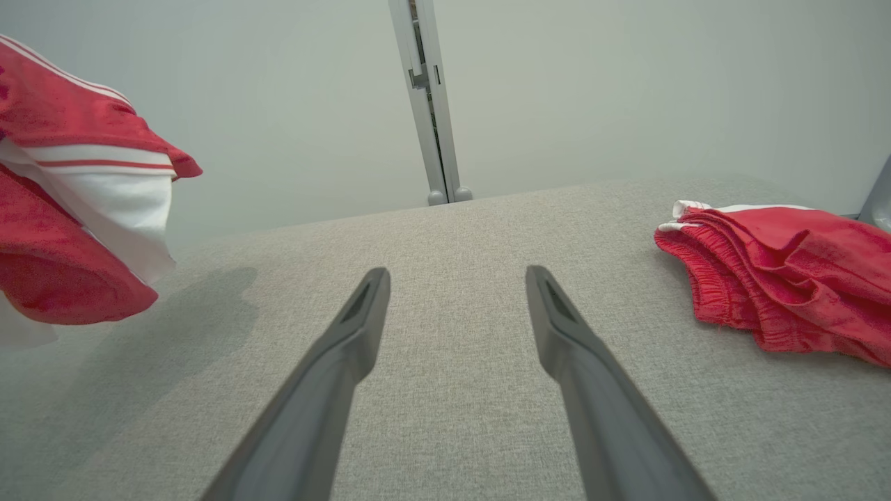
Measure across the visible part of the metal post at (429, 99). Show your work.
True size ~ 7.7 cm
Opposite edges: (410, 103), (447, 96)
Size in pixels = sqrt((447 - 410)**2 + (103 - 96)**2) = 38 px
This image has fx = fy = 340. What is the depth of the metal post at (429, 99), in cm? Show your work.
Distance = focal length * true size / size in pixels = 340 * 7.7 / 38 = 68.9 cm
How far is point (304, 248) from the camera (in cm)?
41.9
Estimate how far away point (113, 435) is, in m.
0.24
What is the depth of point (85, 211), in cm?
21.1
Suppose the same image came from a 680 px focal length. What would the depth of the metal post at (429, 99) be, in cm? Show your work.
Distance = focal length * true size / size in pixels = 680 * 7.7 / 38 = 137.8 cm
